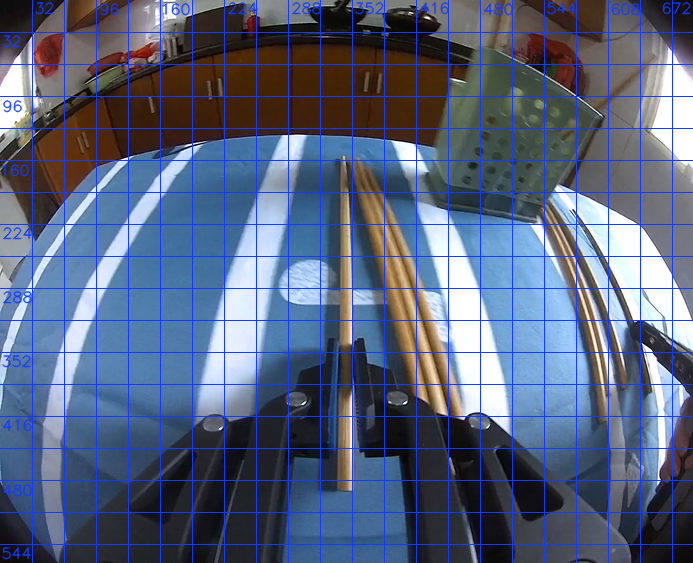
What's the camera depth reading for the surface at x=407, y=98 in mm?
1058 millimeters.
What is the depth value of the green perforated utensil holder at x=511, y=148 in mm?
163 millimeters.
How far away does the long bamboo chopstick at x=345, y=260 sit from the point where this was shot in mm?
163 millimeters.
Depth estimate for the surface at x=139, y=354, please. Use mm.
116 millimeters.
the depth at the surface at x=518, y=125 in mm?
144 millimeters.
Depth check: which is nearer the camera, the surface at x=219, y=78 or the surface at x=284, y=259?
The surface at x=284, y=259.
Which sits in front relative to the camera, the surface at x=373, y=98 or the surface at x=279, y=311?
The surface at x=279, y=311.
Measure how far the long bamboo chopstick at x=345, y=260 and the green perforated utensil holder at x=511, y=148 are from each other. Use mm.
164 millimeters.
